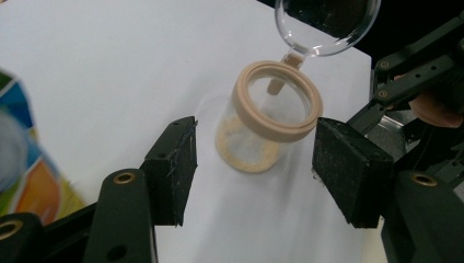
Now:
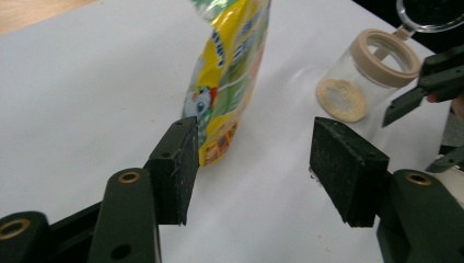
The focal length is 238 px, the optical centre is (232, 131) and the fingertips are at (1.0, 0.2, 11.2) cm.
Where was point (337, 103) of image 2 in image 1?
[242, 154]
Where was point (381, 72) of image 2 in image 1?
[265, 129]
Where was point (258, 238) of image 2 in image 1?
out of view
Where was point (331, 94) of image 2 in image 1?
[233, 142]
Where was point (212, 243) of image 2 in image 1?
out of view
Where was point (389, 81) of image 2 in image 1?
[277, 137]
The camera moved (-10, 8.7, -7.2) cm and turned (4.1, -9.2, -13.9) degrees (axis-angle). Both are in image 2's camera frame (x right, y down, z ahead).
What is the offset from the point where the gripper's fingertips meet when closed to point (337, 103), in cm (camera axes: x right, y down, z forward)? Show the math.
In image 1: (242, 154)
Lens distortion: small
With the camera's turn undone = (242, 154) rotated by (-4.1, 9.2, 13.9) degrees = (273, 178)
Shift in y = 178 - 103 = 75 px
Pixels from centre = 178 - 131 = 47 px
Depth = (focal length * move down - pixels from centre * move ahead) / shift = (238 * 8.7 - 47 * (-7.2)) / 75 = (2070.6 - (-338.4)) / 75 = 2409 / 75 = 32.1 cm
Right of the camera = (x - centre x) * depth / focal length = (337 - 232) * 32.1 / 238 = 14.2 cm
Down from the camera = (y - centre y) * depth / focal length = (103 - 131) * 32.1 / 238 = -3.8 cm
From the fingertips = (right, down, depth) - fingertips = (14.2, -3.8, 32.1) - (1.0, 0.2, 11.2) = (13.2, -4.0, 20.9) cm
Between the fingers? no
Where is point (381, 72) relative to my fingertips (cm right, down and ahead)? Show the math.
In image 1: (265, 129)
Lens distortion: small
With the camera's turn undone = (265, 129) rotated by (-4.1, 9.2, 13.9) degrees = (302, 159)
Shift in y = 159 - 72 = 87 px
Pixels from centre = 159 - 131 = 28 px
Depth = (focal length * move down - pixels from centre * move ahead) / shift = (238 * 8.7 - 28 * (-7.2)) / 87 = (2070.6 - (-201.6)) / 87 = 2272.2 / 87 = 26.1 cm
Right of the camera: about 16.5 cm
Down from the camera: about -6.5 cm
From the fingertips = (right, down, depth) - fingertips = (16.5, -6.5, 26.1) - (1.0, 0.2, 11.2) = (15.5, -6.7, 14.9) cm
Between the fingers? no
